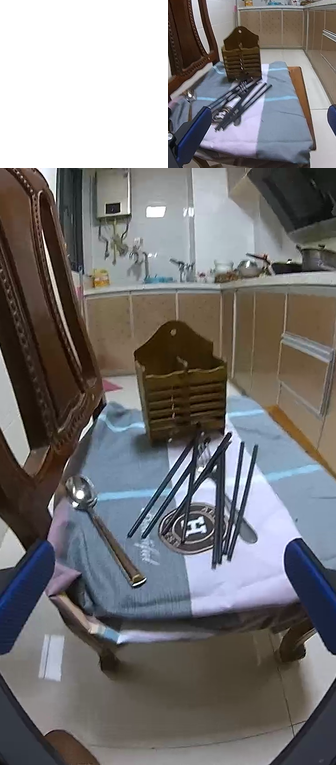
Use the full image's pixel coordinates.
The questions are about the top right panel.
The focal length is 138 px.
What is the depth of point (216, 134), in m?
0.27
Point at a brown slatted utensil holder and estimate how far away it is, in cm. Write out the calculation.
Pixel: (241, 61)
Edges: (238, 26), (243, 78)
Size in pixels = √((243 - 238)² + (78 - 26)²) = 52 px
True size ≈ 20.5 cm
Distance = focal length × true size / size in pixels = 138 × 20.5 / 52 = 54.4 cm
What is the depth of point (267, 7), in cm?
224.5
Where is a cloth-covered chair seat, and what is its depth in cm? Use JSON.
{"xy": [284, 123], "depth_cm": 29.7}
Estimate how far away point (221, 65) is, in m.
0.64
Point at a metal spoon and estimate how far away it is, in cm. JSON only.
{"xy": [190, 95], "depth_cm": 40.9}
